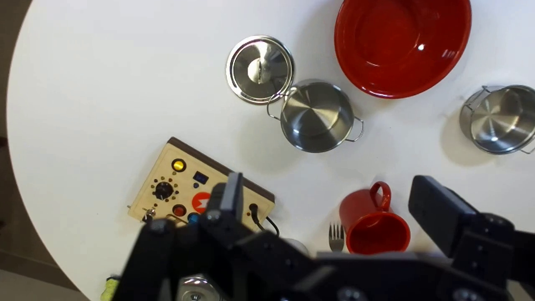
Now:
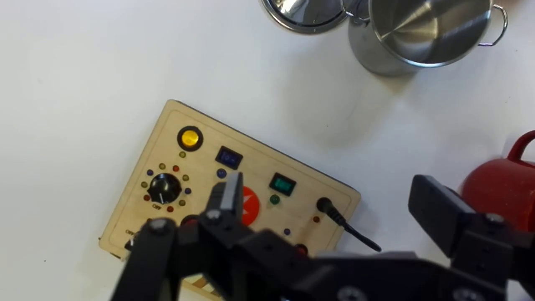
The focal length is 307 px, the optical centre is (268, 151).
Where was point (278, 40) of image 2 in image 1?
[237, 106]
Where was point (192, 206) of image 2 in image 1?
[179, 200]
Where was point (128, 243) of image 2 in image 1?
[144, 217]
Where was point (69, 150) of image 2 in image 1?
[108, 157]
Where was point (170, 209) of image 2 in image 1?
[167, 200]
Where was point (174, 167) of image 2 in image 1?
[169, 179]
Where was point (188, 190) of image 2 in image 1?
[177, 192]
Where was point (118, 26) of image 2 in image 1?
[135, 86]
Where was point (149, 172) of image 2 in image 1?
[155, 180]
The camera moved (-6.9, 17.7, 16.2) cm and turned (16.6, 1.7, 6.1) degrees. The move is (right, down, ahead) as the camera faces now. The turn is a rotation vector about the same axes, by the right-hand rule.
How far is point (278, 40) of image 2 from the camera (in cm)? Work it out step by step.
Same point in image 1: (237, 106)
Lens distortion: small
Corrected for the turn = (237, 106) rotated by (-16.6, -1.7, -6.1) degrees = (228, 199)
Disparity in y = 199 − 40 = 159 px
Pixels from centre = 199 − 151 = 48 px
Depth = (focal length × move down − pixels from centre × move ahead) / disparity = (307 × 17.7 − 48 × 16.2) / 159 = (5433.9 − 777.6) / 159 = 4656.3 / 159 = 29.3 cm
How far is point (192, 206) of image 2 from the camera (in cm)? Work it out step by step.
Same point in image 1: (179, 200)
Lens distortion: small
Corrected for the turn = (179, 200) rotated by (-16.6, -1.7, -6.1) degrees = (171, 311)
Disparity in y = 311 − 206 = 105 px
Pixels from centre = 311 − 151 = 160 px
Depth = (focal length × move down − pixels from centre × move ahead) / disparity = (307 × 17.7 − 160 × 16.2) / 105 = (5433.9 − 2592) / 105 = 2841.9 / 105 = 27.1 cm
